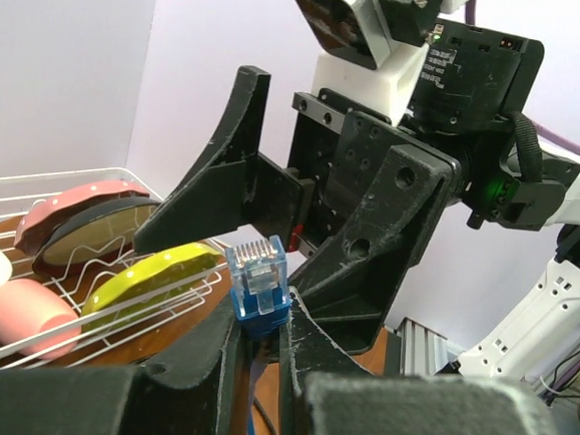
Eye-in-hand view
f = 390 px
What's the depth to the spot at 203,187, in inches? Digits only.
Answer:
8.8
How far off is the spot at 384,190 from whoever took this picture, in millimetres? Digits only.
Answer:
155
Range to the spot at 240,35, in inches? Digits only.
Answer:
29.8
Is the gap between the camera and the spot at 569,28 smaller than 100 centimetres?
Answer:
yep
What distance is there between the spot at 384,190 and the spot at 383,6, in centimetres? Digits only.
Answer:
7.4
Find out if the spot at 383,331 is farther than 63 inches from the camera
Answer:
nope
